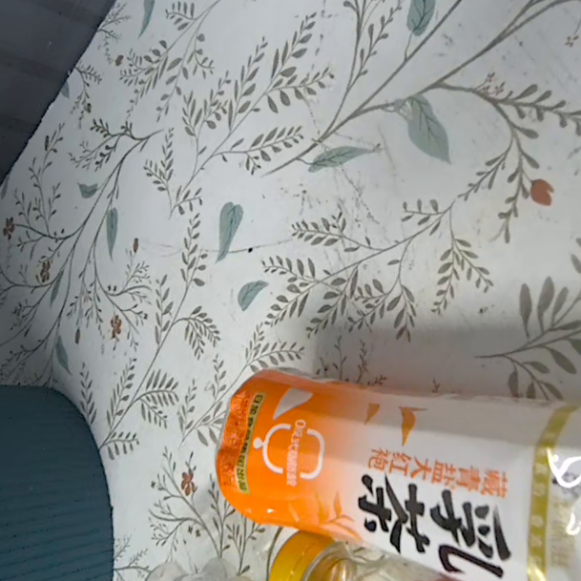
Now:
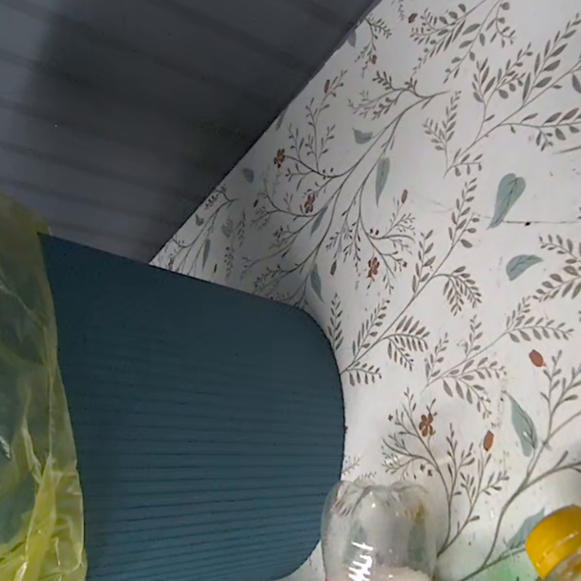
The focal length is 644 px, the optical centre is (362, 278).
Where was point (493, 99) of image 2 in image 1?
[203, 131]
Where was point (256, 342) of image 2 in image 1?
out of view
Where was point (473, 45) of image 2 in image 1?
[178, 79]
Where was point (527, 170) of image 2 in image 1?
[242, 196]
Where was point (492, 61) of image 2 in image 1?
[197, 93]
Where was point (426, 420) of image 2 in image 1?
[187, 477]
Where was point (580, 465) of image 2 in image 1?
hidden
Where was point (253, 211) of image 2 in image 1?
out of view
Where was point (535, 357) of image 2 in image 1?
hidden
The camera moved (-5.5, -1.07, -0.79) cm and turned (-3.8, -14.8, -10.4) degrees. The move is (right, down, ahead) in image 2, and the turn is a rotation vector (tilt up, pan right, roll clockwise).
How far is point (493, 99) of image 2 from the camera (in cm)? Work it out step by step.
In image 1: (203, 131)
Lens distortion: small, but non-square pixels can throw off triangulation
Estimated depth ≈ 38.1 cm
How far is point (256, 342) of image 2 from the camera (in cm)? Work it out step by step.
In image 1: out of view, so can't triangulate
Estimated depth ≈ 42.1 cm
